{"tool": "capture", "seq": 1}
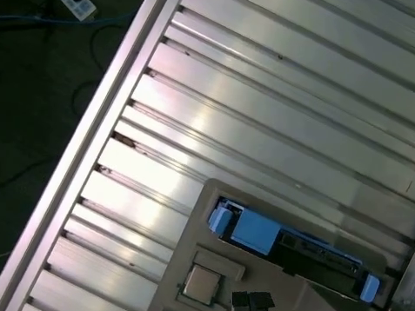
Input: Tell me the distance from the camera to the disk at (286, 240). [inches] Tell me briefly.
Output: Somewhere near 8.6 in.
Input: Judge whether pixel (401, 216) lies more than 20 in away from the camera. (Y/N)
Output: N
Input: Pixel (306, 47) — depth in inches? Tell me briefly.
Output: Roughly 15.4 in.
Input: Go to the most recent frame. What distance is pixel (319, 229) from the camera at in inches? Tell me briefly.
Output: Looks like 14.4 in.
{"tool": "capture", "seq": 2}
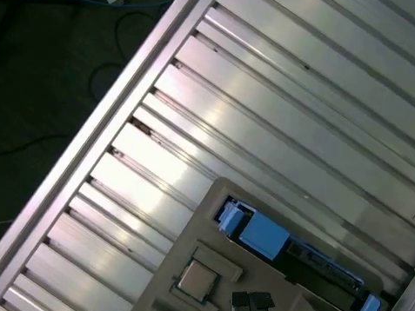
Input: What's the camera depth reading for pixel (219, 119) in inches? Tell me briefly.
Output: 15.2 in or so.
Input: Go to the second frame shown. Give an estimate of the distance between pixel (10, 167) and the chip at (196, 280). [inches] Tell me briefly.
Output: About 43.4 in apart.
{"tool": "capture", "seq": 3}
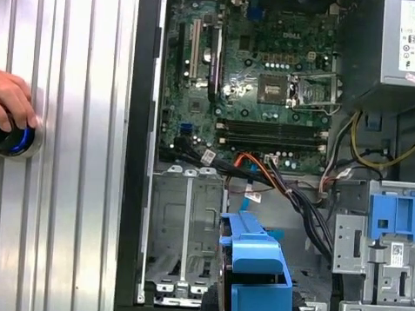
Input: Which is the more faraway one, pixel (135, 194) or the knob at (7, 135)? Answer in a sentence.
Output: The knob at (7, 135) is the more distant one.
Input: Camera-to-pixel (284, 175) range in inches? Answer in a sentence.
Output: Its depth is about 19.7 in.
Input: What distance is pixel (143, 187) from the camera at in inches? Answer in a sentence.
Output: It's 13.5 in away.
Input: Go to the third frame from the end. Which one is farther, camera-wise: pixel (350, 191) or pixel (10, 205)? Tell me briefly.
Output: Probably pixel (10, 205).
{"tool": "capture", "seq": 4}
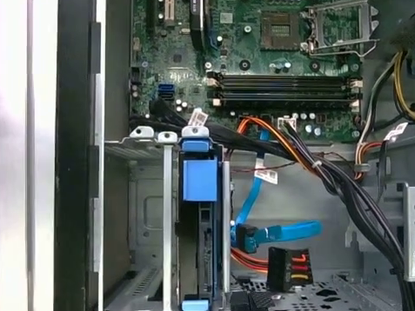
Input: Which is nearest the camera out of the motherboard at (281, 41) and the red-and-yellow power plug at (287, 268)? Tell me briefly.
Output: Going with the red-and-yellow power plug.
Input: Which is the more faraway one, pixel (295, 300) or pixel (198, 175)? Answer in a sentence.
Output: Pixel (295, 300) is further away.
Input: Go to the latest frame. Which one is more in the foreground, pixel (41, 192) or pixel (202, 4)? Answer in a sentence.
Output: It looks like pixel (202, 4) is nearer.
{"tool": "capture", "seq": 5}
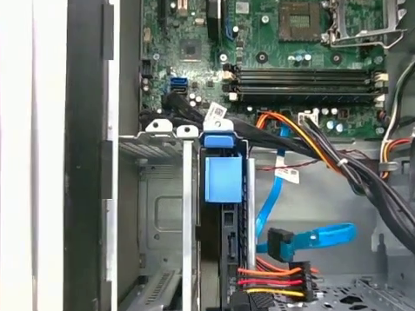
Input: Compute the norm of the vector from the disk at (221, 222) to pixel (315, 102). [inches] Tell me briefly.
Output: Roughly 7.4 in in a straight line.
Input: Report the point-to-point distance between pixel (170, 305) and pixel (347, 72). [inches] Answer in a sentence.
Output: I get 10.6 in.
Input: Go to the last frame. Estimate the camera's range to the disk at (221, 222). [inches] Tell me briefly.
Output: Approximately 7.9 in.
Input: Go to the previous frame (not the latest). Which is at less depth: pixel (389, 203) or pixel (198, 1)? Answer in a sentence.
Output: That would be pixel (198, 1).
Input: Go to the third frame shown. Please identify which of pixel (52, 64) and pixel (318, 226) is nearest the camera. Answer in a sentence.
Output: Pixel (318, 226) is closer.
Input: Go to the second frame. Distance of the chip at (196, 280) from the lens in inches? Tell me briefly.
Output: Looks like 13.8 in.
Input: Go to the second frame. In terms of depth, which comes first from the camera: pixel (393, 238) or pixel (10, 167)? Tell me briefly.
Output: Closer: pixel (393, 238)
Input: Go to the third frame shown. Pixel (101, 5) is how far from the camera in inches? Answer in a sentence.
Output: That's 21.5 in.
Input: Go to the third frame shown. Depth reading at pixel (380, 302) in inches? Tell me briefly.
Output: Maybe 13.3 in.
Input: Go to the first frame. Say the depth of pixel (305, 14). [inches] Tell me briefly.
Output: Roughly 15.6 in from the viewpoint.
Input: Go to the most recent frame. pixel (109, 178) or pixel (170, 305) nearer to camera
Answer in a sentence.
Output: That would be pixel (109, 178).
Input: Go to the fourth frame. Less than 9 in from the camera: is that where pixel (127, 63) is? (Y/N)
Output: N
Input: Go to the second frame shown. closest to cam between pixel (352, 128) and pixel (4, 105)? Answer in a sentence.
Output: I'd say pixel (352, 128).
